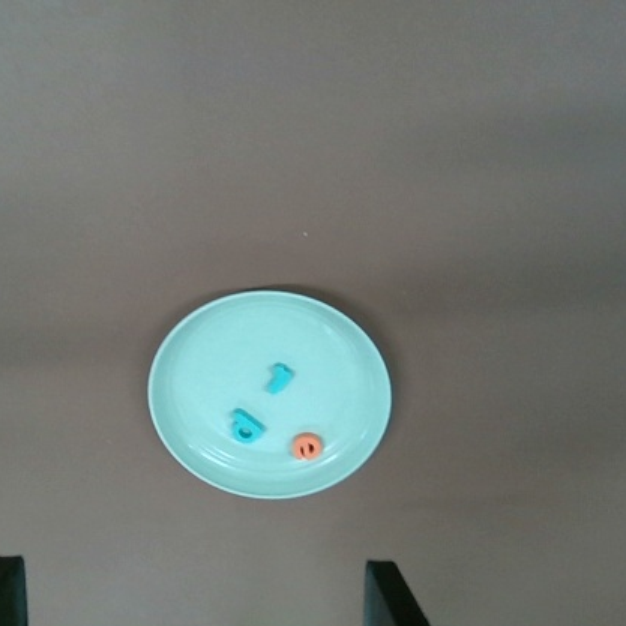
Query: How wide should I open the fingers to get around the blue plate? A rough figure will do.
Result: 20 centimeters
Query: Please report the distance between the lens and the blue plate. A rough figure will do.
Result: 48 centimeters
